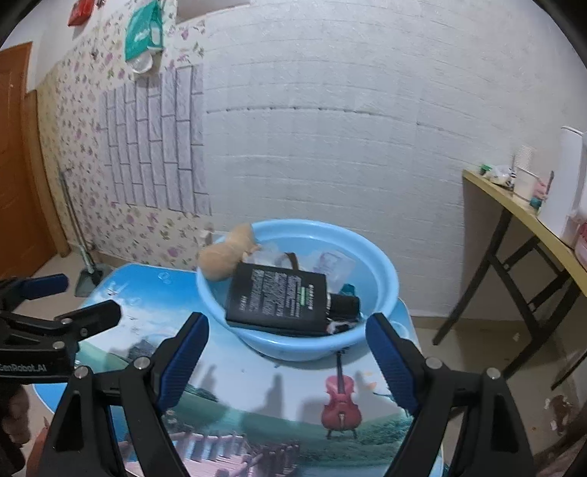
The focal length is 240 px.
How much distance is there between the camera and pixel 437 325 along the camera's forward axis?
34.57 inches

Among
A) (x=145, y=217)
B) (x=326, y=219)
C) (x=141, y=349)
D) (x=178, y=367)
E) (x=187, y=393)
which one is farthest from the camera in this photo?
(x=145, y=217)

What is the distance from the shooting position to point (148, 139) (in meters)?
0.740

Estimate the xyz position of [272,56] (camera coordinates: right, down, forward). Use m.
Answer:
(-0.056, -0.531, 0.531)

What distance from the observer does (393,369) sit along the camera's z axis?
0.077 meters

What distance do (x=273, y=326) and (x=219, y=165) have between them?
2.262 feet

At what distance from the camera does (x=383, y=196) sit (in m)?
0.681

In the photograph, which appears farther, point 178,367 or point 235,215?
point 235,215

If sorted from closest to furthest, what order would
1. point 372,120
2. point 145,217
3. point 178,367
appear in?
point 178,367 → point 372,120 → point 145,217

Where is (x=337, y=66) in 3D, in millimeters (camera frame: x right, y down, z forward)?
(124, -477, 516)

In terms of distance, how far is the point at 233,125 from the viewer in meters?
0.666

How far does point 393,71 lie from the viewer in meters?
0.485

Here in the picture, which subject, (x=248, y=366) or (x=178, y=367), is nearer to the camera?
(x=178, y=367)

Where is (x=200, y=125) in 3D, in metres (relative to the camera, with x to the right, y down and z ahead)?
(-0.308, -0.384, 0.683)

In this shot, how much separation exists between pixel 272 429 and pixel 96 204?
142.4 cm

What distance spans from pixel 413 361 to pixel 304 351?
13.2 cm

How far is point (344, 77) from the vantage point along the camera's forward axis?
0.531 metres

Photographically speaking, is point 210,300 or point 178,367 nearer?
point 178,367

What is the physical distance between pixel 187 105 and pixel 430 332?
4.463ft

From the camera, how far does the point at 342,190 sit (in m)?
0.703

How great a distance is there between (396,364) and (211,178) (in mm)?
818

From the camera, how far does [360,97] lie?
1.807 ft

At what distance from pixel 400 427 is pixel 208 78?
924 mm
